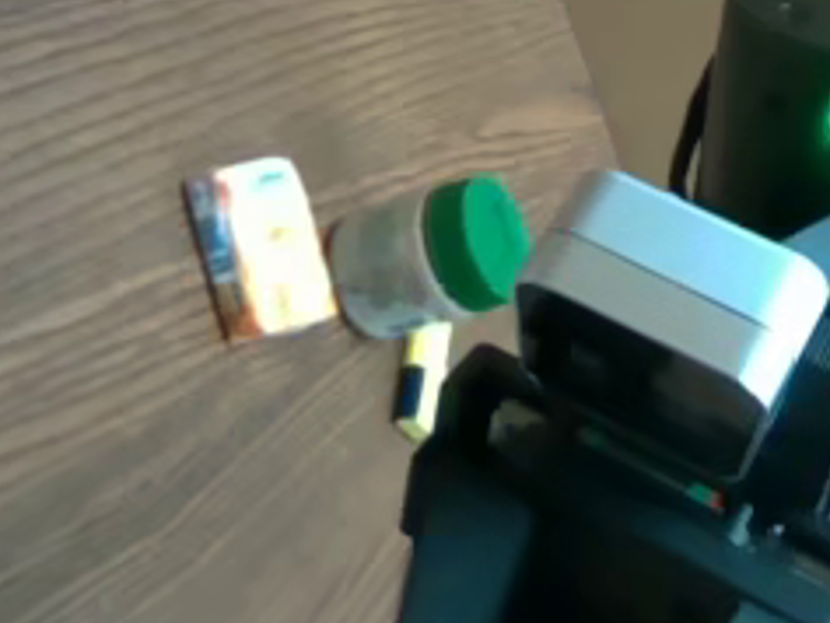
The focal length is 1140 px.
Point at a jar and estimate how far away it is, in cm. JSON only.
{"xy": [425, 257], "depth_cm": 53.6}
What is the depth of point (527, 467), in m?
0.208
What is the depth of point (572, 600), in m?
0.214
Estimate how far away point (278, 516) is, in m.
0.491
